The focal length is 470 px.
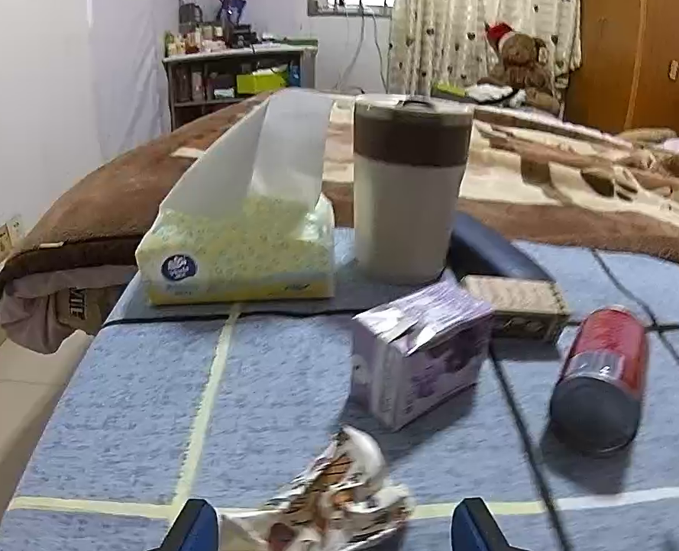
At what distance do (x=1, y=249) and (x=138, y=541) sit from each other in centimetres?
133.9

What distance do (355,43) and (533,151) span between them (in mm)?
1801

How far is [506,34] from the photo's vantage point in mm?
2261

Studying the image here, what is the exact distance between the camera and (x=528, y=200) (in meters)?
0.705

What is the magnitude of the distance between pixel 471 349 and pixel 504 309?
55 mm

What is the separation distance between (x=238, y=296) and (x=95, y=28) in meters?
1.756

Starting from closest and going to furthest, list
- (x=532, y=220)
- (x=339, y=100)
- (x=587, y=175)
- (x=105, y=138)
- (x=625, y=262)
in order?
(x=625, y=262) < (x=532, y=220) < (x=587, y=175) < (x=339, y=100) < (x=105, y=138)

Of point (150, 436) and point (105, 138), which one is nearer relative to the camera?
point (150, 436)

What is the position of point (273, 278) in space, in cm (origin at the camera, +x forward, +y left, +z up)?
(31.0, 4.3, -0.1)

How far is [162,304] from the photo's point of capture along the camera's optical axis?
0.318 metres

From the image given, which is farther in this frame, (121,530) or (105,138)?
(105,138)

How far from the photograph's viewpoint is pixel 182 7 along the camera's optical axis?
2.166 meters

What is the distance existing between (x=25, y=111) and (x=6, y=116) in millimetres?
90

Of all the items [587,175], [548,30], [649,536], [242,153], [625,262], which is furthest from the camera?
[548,30]

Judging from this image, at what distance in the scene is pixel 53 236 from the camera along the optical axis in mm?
538

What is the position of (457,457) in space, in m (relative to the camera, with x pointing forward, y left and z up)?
(0.204, -0.056, -0.084)

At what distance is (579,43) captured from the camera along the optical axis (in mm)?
2145

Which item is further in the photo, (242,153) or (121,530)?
(242,153)

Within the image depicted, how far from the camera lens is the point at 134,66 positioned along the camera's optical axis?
5.935 ft

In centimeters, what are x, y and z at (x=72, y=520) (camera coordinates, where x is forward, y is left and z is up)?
(16.1, 11.9, -10.0)

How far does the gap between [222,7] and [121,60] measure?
0.872 m

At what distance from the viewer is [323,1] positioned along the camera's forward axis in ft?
7.726

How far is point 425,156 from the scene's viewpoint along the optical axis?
1.005ft
